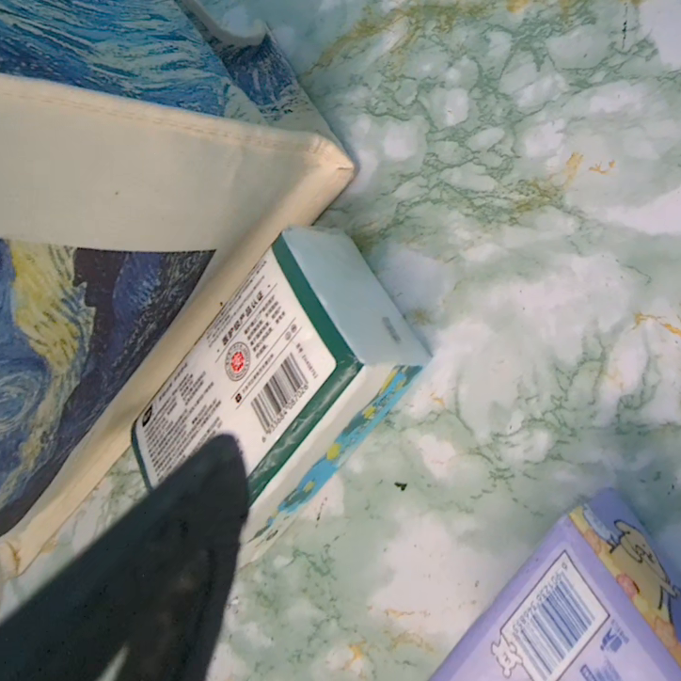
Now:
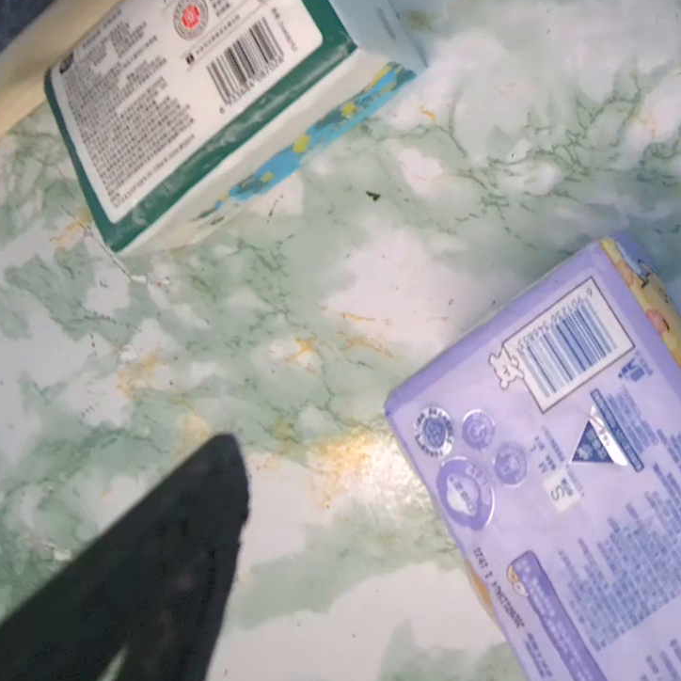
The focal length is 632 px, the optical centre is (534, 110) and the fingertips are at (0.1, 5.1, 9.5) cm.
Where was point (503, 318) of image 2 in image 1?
[498, 604]
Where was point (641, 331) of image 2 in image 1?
[613, 599]
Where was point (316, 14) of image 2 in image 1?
[329, 343]
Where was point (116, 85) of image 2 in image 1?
[184, 429]
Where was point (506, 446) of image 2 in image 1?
out of view
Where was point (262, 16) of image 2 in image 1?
[290, 352]
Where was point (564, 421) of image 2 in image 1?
out of view
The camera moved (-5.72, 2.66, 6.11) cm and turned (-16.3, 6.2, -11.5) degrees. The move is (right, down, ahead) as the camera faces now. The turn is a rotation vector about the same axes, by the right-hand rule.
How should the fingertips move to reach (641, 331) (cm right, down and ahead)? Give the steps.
Same point in image 1: (613, 599)
Lens distortion: small
Corrected for the turn = (613, 599) rotated by (16.3, -6.2, 11.5) degrees = (470, 357)
Shift in x = 470 − 641 = -171 px
Pixels from centre = 470 − 534 = -64 px
Depth = (focal length × move right − pixels from centre × move ahead) / shift = (632 × (-5.72) − (-64) × 6.11) / (-171) = (-3615.04 − (-391.04)) / (-171) = -3224 / (-171) = 18.9 cm
Right of the camera ≈ 3.2 cm
Down from the camera ≈ 6.2 cm
From the fingertips = (right, down, depth) − fingertips = (3.2, 6.2, 18.9) − (0.1, 5.1, 9.5) = (3.1, 1.1, 9.4) cm
Between the fingers? no
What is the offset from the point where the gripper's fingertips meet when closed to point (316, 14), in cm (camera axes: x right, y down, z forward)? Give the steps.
Same point in image 1: (329, 343)
Lens distortion: small, but non-square pixels can throw off triangulation
Depth by eye ≈ 24.1 cm
Right of the camera ≈ -8.4 cm
Down from the camera ≈ -3.4 cm
From the fingertips = (right, down, depth) − fingertips = (-8.4, -3.4, 24.1) − (0.1, 5.1, 9.5) = (-8.5, -8.5, 14.6) cm
Between the fingers? no
